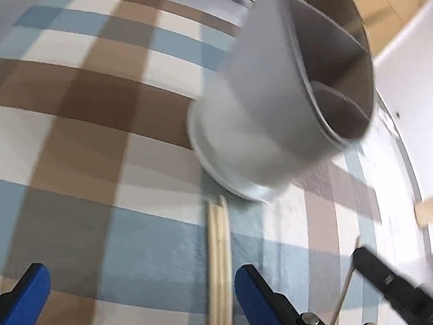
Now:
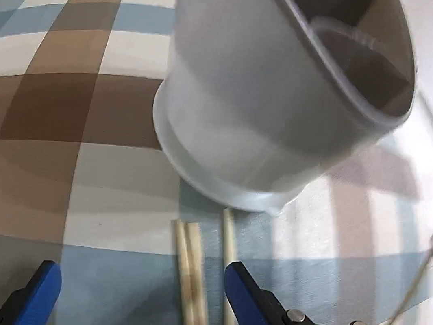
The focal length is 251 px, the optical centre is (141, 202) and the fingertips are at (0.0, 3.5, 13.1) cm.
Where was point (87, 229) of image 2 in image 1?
[133, 197]
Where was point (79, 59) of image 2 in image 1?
[125, 67]
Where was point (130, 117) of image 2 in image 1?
[167, 122]
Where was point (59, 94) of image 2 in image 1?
[110, 92]
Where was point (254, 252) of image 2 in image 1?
[250, 232]
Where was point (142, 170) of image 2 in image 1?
[176, 161]
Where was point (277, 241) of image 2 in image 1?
[267, 226]
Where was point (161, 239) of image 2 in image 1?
[192, 213]
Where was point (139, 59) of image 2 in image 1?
[173, 78]
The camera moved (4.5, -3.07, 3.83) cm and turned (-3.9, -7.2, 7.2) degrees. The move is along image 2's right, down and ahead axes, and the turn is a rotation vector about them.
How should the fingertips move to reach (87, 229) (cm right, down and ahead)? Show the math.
Match in image 1: (133, 197)
Lens distortion: small
With the camera's turn undone = (133, 197) rotated by (3.9, 7.2, -7.2) degrees = (163, 179)
Parallax in x = 163 - 87 = 76 px
Pixels from centre = 163 - 141 = 22 px
Depth = (focal length * move right - pixels from centre * move ahead) / parallax = (251 * 4.5 - 22 * 3.83) / 76 = (1129.5 - 84.26) / 76 = 1045.24 / 76 = 13.8 cm
Right of the camera = (x - centre x) * depth / focal length = (87 - 141) * 13.8 / 251 = -3.0 cm
Down from the camera = (y - centre y) * depth / focal length = (229 - 202) * 13.8 / 251 = 1.5 cm
From the fingertips = (right, down, depth) - fingertips = (-3.0, 1.5, 13.8) - (0.0, 3.5, 13.1) = (-3.0, -2.0, 0.7) cm
Between the fingers? maybe
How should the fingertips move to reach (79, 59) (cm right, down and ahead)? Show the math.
Match in image 1: (125, 67)
Lens distortion: too large to triangulate
Depth by eye: about 17.6 cm
Right of the camera: about -5.0 cm
Down from the camera: about -11.6 cm
From the fingertips = (right, down, depth) - fingertips = (-5.0, -11.6, 17.6) - (0.0, 3.5, 13.1) = (-5.0, -15.1, 4.5) cm
Between the fingers? no
